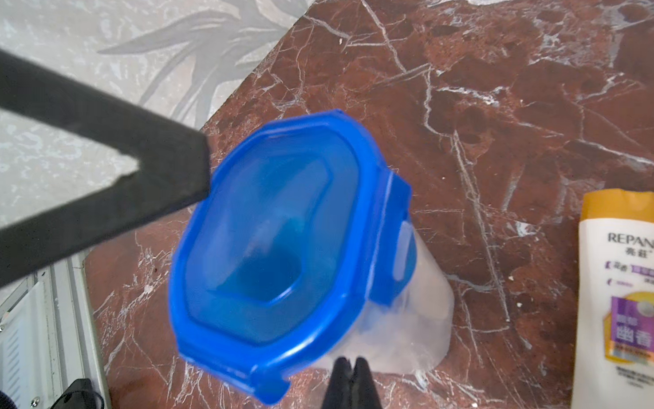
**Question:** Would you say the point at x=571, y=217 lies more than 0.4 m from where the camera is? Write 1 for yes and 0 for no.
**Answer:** 0

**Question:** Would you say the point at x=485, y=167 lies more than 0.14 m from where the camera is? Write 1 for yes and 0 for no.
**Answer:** 1

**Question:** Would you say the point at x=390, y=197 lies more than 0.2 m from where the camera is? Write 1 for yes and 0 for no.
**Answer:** 0

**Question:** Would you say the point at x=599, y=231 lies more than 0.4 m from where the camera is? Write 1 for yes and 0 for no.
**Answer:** 0

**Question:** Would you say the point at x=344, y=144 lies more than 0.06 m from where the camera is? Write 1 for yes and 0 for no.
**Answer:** 1

